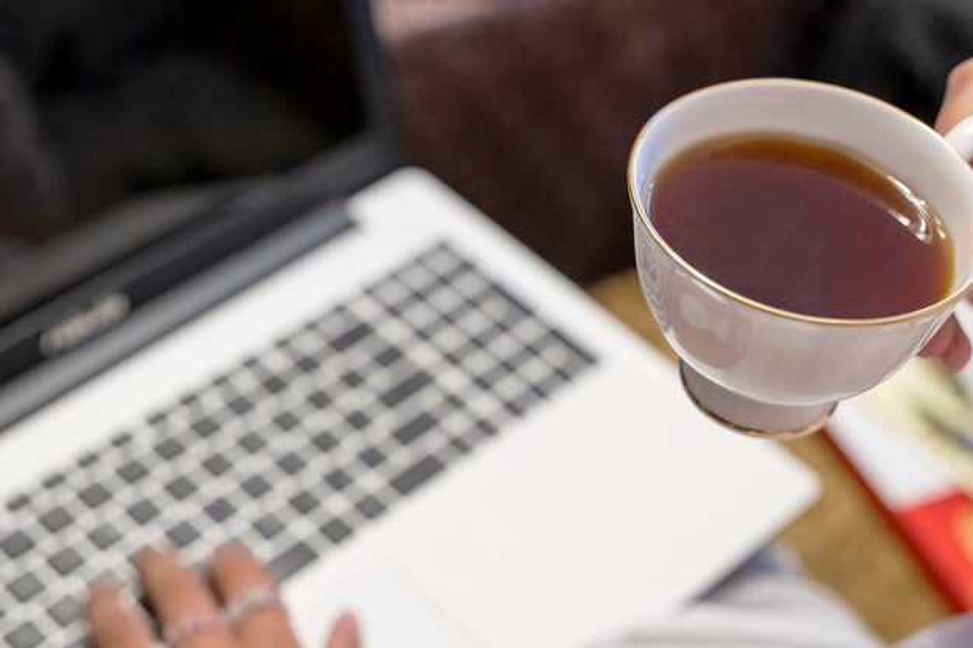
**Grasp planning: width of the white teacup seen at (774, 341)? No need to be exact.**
Maybe 9 cm.

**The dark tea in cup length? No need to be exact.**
Best guess, 8 cm.

